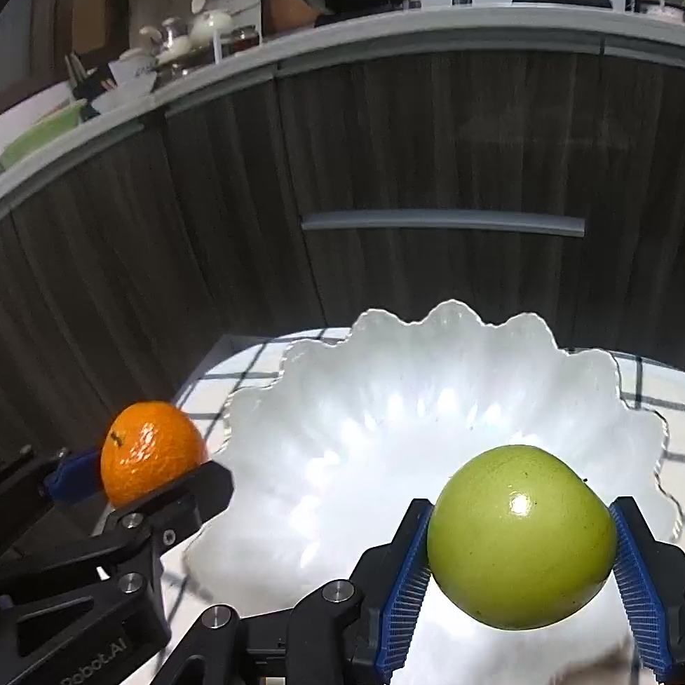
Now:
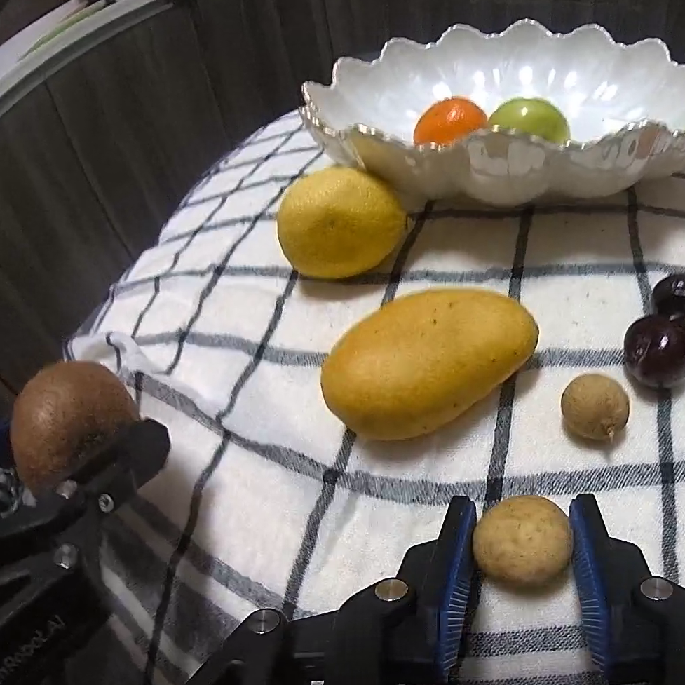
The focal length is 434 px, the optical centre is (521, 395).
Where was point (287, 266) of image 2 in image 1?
hidden
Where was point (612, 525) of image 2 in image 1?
out of view
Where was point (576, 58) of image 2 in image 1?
[509, 363]
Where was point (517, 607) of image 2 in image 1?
out of view
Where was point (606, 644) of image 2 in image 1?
on the gripper
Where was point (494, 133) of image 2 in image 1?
out of view
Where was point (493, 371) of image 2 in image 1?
out of view
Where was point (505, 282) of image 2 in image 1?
out of view
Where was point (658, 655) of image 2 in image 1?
on the gripper
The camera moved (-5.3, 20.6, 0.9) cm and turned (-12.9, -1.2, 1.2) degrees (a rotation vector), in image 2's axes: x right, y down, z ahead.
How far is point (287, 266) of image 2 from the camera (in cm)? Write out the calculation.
In image 1: hidden, so can't triangulate
Depth: about 20.5 cm
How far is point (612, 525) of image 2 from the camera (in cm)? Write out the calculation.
In image 1: out of view, so can't triangulate
Depth: about 13.4 cm
